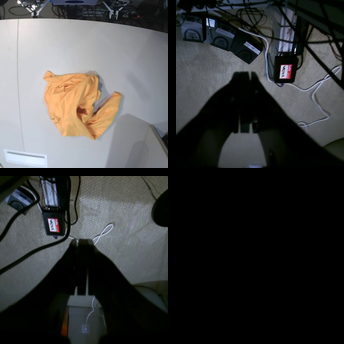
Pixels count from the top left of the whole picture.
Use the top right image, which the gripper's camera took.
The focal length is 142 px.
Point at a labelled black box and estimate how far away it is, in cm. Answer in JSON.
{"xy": [285, 70], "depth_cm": 56.0}
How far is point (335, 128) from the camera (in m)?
0.898
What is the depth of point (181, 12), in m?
0.447
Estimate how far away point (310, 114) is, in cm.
83.7
